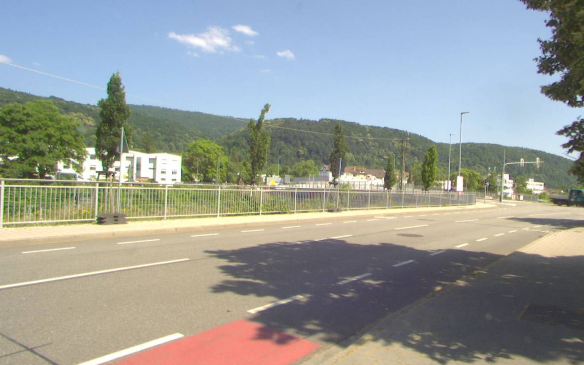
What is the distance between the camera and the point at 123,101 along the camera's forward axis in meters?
15.8

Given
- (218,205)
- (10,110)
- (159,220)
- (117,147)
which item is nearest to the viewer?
(159,220)

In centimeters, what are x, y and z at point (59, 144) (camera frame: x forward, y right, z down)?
(8393, -4399, -685)

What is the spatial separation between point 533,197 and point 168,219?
74335mm

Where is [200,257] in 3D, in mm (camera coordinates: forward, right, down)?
(8164, -1752, 1402)

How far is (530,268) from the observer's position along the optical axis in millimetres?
7361

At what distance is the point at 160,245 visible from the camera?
9802mm

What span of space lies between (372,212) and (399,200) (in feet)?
23.1

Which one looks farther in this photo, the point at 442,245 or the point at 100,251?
the point at 442,245

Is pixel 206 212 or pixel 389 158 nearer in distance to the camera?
pixel 206 212

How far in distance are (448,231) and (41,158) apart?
83.7m

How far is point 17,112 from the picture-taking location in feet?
263

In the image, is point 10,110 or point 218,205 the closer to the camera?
point 218,205

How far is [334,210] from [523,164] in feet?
141

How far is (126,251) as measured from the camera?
349 inches

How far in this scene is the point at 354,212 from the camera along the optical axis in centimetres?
2241

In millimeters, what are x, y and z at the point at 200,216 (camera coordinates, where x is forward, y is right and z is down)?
(16688, -3568, 1287)

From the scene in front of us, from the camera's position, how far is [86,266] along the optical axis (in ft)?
23.3

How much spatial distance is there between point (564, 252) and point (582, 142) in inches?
271

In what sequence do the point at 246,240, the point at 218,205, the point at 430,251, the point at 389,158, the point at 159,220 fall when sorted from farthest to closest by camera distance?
the point at 389,158 → the point at 218,205 → the point at 159,220 → the point at 246,240 → the point at 430,251

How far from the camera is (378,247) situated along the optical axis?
1040 centimetres

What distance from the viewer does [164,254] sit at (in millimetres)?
8551

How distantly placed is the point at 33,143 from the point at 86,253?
83493 mm
